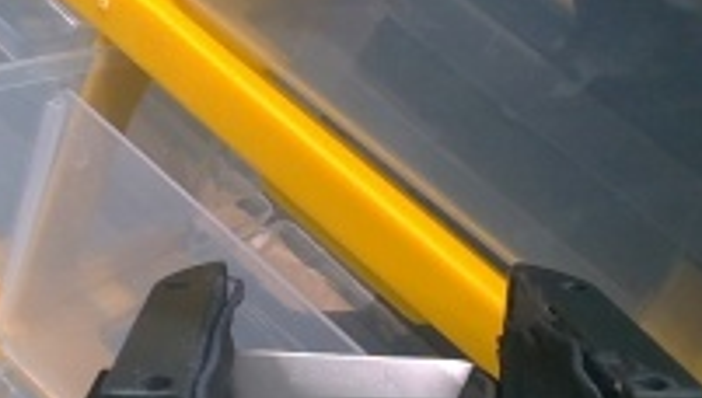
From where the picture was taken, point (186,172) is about 14.5 centimeters away.
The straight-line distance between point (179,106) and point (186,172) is 1.2 centimeters.
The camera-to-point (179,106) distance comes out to 14.3 centimeters.
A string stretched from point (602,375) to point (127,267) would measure 10.1 centimeters.
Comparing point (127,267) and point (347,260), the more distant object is point (127,267).
